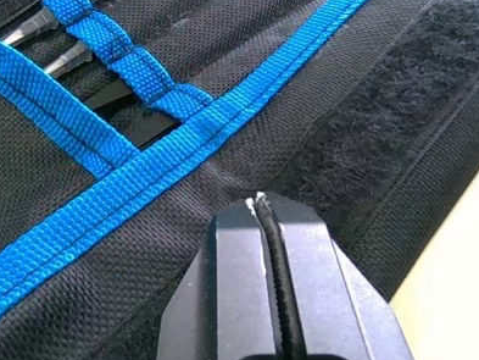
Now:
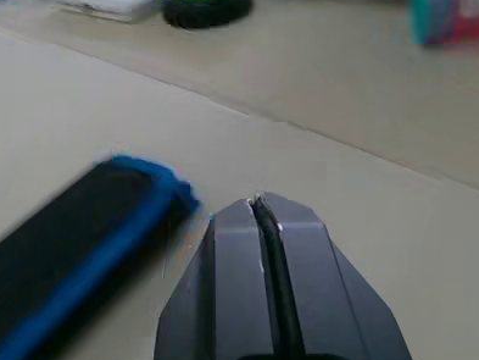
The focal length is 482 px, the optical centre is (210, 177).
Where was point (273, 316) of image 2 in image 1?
on the gripper
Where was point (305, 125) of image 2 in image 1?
out of view
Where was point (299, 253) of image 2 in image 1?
on the gripper
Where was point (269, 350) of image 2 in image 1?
on the gripper
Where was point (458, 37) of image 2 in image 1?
out of view
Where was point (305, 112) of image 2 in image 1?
out of view
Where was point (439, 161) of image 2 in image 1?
out of view
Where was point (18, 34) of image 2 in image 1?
out of view
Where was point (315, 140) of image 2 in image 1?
out of view
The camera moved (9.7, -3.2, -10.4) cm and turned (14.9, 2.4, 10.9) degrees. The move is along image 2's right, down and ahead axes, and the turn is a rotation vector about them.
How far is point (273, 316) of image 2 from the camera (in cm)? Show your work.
Same point in image 1: it moves with the camera, so can't triangulate
Depth by eye ~ 6.4 cm
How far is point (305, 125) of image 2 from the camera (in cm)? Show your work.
Same point in image 1: out of view, so can't triangulate
Depth by eye ~ 27.7 cm
